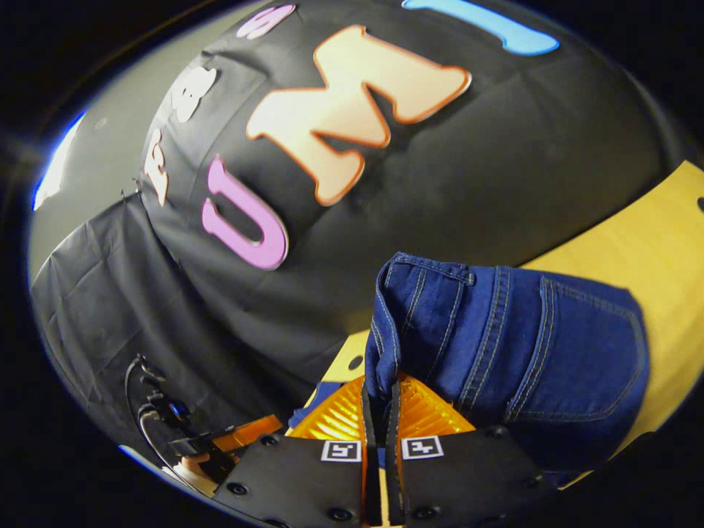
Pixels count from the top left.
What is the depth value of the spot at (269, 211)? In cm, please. 47.3 cm.
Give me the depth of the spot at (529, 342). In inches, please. 4.3 in.
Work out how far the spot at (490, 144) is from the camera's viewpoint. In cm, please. 27.7 cm.
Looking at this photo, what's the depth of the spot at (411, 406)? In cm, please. 8.9 cm.
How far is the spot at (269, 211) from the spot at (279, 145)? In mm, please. 159 mm.
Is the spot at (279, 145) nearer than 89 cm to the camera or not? Yes.
